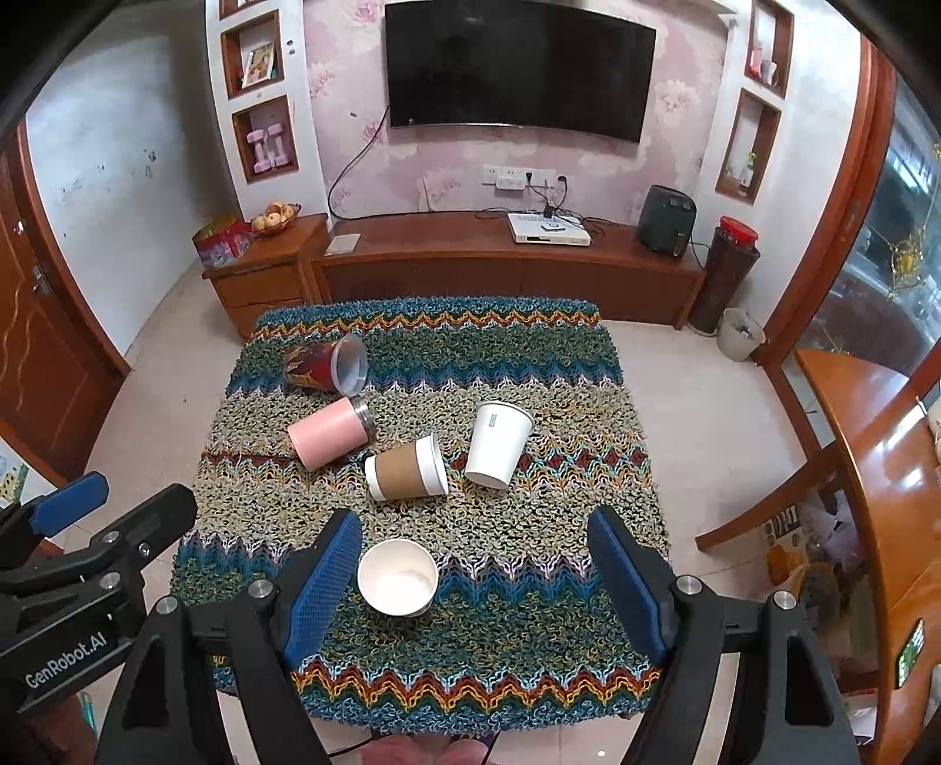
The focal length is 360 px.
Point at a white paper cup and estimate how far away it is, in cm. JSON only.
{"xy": [504, 426], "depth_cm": 40.5}
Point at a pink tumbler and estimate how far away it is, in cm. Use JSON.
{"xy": [344, 423], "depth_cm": 41.4}
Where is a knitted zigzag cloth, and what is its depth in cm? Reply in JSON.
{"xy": [517, 641], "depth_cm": 32.6}
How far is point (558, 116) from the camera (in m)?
1.085
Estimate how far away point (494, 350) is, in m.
0.561
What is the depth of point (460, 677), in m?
0.303
